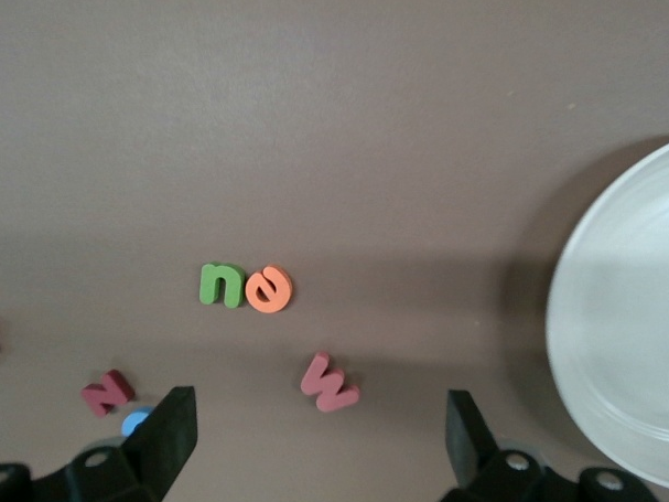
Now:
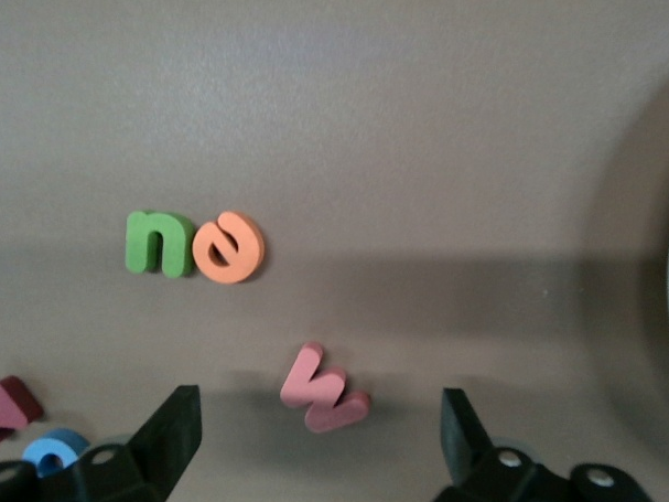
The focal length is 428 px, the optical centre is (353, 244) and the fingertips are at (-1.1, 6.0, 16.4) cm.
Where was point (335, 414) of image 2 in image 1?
[337, 399]
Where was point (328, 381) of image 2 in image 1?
[333, 378]
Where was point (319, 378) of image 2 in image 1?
[326, 376]
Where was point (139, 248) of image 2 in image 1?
[209, 288]
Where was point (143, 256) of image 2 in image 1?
[212, 293]
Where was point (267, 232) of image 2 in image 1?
[295, 279]
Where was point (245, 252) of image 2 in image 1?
[280, 292]
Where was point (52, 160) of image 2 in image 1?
[150, 225]
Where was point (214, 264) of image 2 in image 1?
[259, 300]
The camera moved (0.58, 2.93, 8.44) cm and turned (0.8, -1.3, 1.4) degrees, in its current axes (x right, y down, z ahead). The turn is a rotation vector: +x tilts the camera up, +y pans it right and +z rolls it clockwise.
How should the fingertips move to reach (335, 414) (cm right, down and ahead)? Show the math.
In image 1: (337, 399)
Lens distortion: small
Without the rotation = (337, 399) rotated by (-0.8, 1.3, -1.4) degrees = (351, 406)
Shift in x = 351 - 335 = 16 px
Pixels from centre = 351 - 353 = -2 px
Depth = (focal length * move right - pixels from centre * move ahead) / shift = (428 * 0.58 - (-2) * 8.44) / 16 = (248.24 - (-16.88)) / 16 = 265.12 / 16 = 16.6 cm
Right of the camera = (x - centre x) * depth / focal length = (335 - 353) * 16.6 / 428 = -0.7 cm
Down from the camera = (y - centre y) * depth / focal length = (414 - 244) * 16.6 / 428 = 6.6 cm
From the fingertips = (right, down, depth) - fingertips = (-0.7, 6.6, 16.6) - (-1.1, 6.0, 16.4) = (0.4, 0.6, 0.2) cm
Between the fingers? yes
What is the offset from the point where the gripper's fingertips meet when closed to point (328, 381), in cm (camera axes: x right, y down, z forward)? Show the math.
In image 1: (333, 378)
Lens distortion: small
Without the rotation = (333, 378) rotated by (-0.8, 1.3, -1.4) degrees = (346, 385)
Shift in x = 346 - 328 = 18 px
Pixels from centre = 346 - 353 = -7 px
Depth = (focal length * move right - pixels from centre * move ahead) / shift = (428 * 0.58 - (-7) * 8.44) / 18 = (248.24 - (-59.08)) / 18 = 307.32 / 18 = 17.1 cm
Right of the camera = (x - centre x) * depth / focal length = (328 - 353) * 17.1 / 428 = -1.0 cm
Down from the camera = (y - centre y) * depth / focal length = (381 - 244) * 17.1 / 428 = 5.5 cm
From the fingertips = (right, down, depth) - fingertips = (-1.0, 5.5, 17.1) - (-1.1, 6.0, 16.4) = (0.1, -0.5, 0.7) cm
Between the fingers? maybe
